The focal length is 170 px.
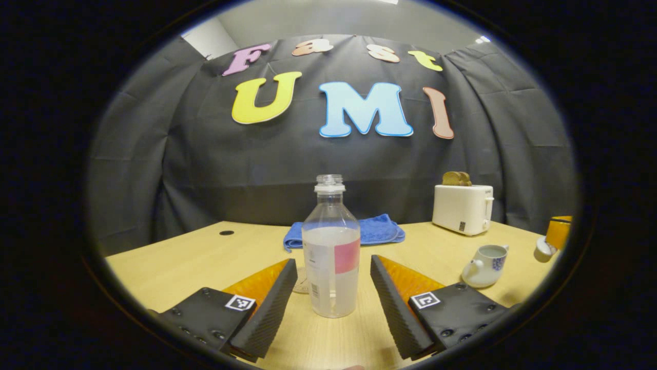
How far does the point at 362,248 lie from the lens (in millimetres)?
405

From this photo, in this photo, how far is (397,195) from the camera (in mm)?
586

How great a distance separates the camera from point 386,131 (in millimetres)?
575

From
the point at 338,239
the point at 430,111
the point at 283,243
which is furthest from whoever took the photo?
the point at 430,111

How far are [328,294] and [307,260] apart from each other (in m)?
0.05

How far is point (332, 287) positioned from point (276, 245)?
1.091ft

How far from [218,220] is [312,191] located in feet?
1.58

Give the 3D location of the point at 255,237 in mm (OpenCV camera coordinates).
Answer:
(-246, 187, 487)

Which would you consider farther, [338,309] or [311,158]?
[311,158]

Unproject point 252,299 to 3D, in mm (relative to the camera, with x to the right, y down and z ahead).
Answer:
(-46, 75, 68)

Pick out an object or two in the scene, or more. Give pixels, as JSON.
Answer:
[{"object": "light wooden table", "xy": [179, 257]}, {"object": "small white teapot lid", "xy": [543, 248]}, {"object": "open white-and-blue teapot", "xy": [483, 264]}, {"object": "uncapped clear plastic water bottle", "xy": [332, 252]}]

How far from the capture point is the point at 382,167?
58.3 cm

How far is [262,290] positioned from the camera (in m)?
0.08

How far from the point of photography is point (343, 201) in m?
0.59

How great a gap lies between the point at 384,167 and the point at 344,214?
1.582 ft

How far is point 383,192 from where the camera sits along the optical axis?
0.59 meters

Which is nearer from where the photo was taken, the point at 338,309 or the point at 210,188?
the point at 338,309

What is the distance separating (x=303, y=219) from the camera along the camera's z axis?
0.61 meters
